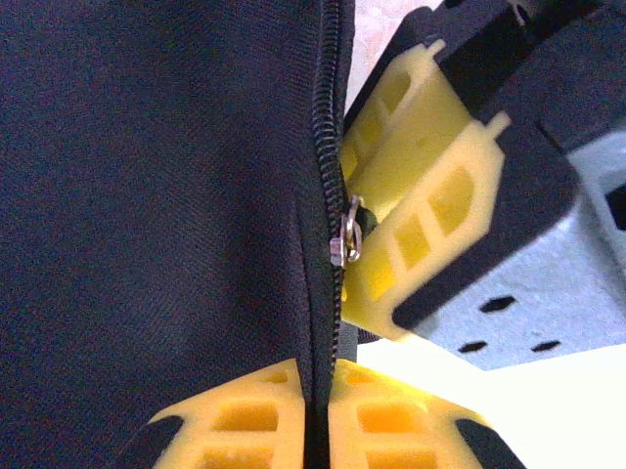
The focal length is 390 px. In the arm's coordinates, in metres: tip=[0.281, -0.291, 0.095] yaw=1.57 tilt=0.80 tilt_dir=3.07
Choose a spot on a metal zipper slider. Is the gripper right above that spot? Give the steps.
Metal zipper slider: at (344, 239)
Going straight down, the gripper lands at: (317, 354)
Offset right in the picture ≈ 0.004 m
Offset up in the picture ≈ 0.024 m
Picture right, in the arm's axes = (cos(yaw), sin(yaw)) = (cos(1.57), sin(1.57)) = (0.001, 1.000)
Picture up, in the arm's axes = (-sin(yaw), cos(yaw)) = (-1.000, 0.001)
Move = offset right × picture right + offset up × picture up = 0.004 × (0.001, 1.000) + 0.024 × (-1.000, 0.001) = (-0.024, 0.004) m
Target = tip + move = (0.281, -0.291) + (-0.024, 0.004) = (0.257, -0.287) m
Distance to move = √((-0.024)² + 0.004²) = 0.024 m
Lined up (within 0.02 m)? 0.024 ≥ 0.02, so no
